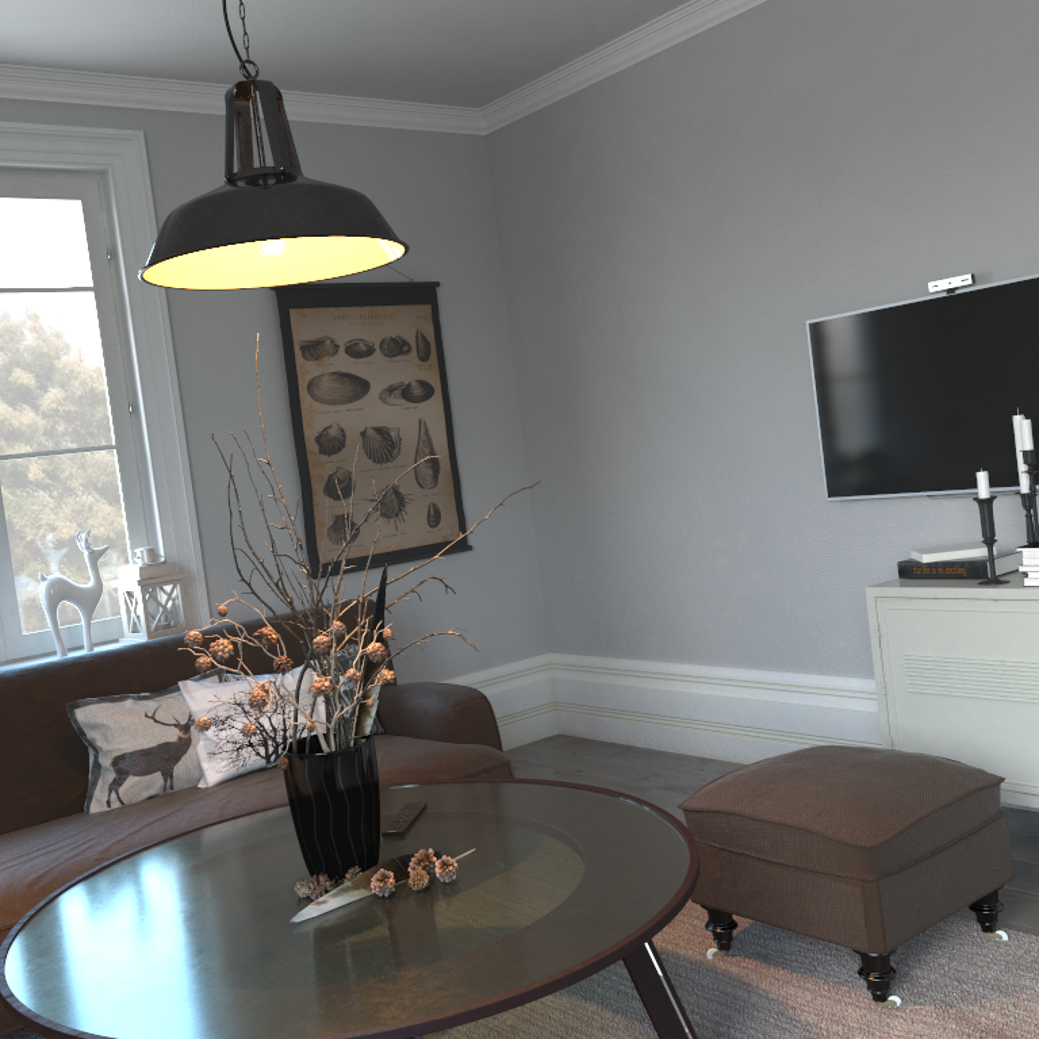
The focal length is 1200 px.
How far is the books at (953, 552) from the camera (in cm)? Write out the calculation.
Endpoints: (910, 556), (987, 550)
Physical size: about 22.2 cm
Size in pixels = sqrt((987 - 910)^2 + (556 - 550)^2) = 77 px
Distance = focal length * physical size / size in pixels = 1200 * 22.2 / 77 = 346.0 cm
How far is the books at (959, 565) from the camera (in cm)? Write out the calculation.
Endpoints: (897, 573), (1021, 561)
Physical size: about 35.6 cm
Size in pixels = sqrt((1021 - 897)^2 + (573 - 561)^2) = 125 px
Distance = focal length * physical size / size in pixels = 1200 * 35.6 / 125 = 341.8 cm
